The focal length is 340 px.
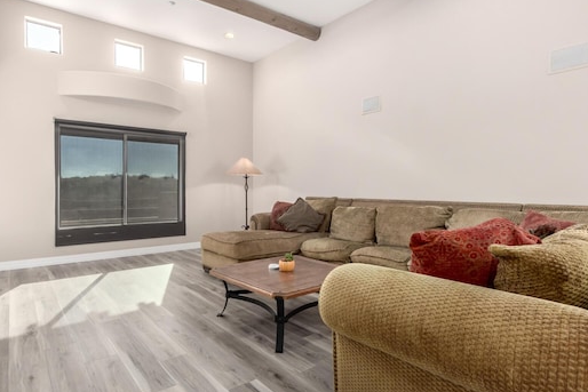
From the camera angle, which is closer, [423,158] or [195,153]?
[423,158]

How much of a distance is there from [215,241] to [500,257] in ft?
9.87

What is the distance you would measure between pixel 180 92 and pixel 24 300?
140 inches

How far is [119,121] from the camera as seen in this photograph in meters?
4.72

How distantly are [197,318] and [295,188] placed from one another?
120 inches

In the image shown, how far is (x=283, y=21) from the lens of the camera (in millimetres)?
4505

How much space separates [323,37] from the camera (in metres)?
4.86

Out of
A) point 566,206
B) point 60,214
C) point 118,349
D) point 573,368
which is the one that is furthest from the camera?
point 60,214

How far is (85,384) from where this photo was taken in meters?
1.71

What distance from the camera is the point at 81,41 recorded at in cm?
438

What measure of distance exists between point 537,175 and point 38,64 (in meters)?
5.57

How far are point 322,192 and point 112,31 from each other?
3.71m

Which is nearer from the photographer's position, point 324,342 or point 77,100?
point 324,342

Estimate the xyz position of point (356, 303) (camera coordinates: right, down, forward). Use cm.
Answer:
(22, 38, 123)

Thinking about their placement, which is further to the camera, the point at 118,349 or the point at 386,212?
the point at 386,212

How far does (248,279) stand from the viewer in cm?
238

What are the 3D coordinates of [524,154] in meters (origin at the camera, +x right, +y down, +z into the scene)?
(2.01, -0.36, 3.08)

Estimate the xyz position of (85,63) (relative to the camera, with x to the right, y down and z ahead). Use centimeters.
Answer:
(-280, -178, 441)

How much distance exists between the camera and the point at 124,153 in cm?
486

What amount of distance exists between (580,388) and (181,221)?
5.24 metres

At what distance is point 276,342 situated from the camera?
2.20 m

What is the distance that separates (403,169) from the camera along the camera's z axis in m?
3.97

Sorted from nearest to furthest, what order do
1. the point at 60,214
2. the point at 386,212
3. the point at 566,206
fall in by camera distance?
the point at 566,206 → the point at 386,212 → the point at 60,214
